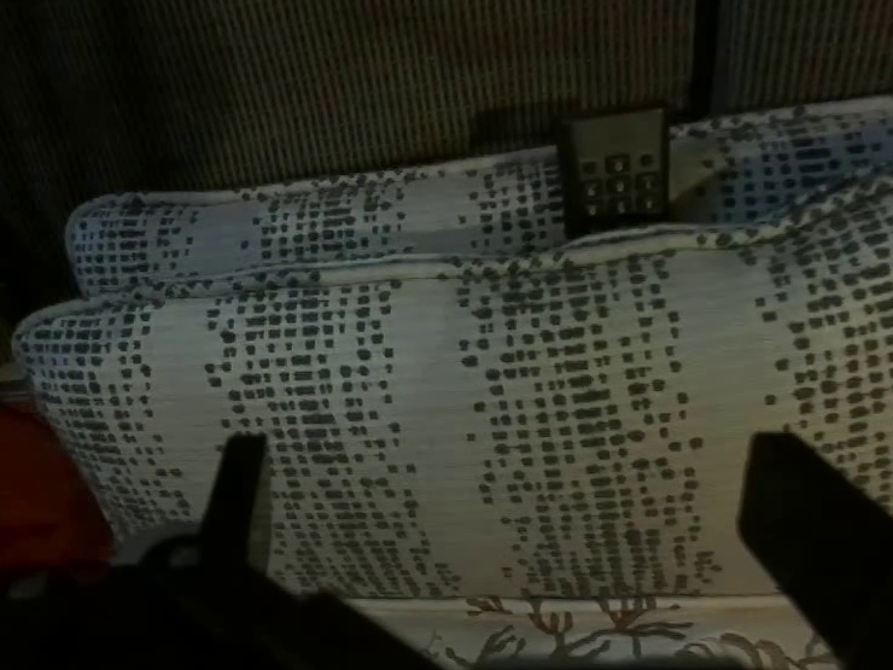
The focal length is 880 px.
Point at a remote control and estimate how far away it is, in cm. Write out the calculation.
Position in the image: (610, 141)
Opposite edges: (562, 177), (668, 169)
Size in pixels = sqrt((668 - 562)^2 + (177 - 169)^2) = 106 px
True size ≈ 4.7 cm
Distance from the camera = focal length * true size / size in pixels = 880 * 4.7 / 106 = 39.0 cm
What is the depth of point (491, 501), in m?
0.409
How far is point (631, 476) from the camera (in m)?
0.388
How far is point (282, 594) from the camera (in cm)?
10.2
